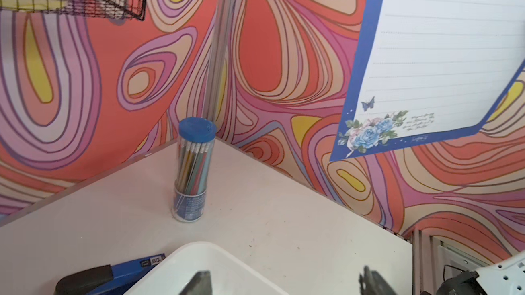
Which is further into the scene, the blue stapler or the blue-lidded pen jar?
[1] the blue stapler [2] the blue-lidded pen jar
[2] the blue-lidded pen jar
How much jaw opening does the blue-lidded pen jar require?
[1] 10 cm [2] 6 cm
[2] 6 cm
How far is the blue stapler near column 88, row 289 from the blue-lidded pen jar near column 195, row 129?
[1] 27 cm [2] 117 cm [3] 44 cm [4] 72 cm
[1] 27 cm
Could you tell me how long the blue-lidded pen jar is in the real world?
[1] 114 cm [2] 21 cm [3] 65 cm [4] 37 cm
[2] 21 cm
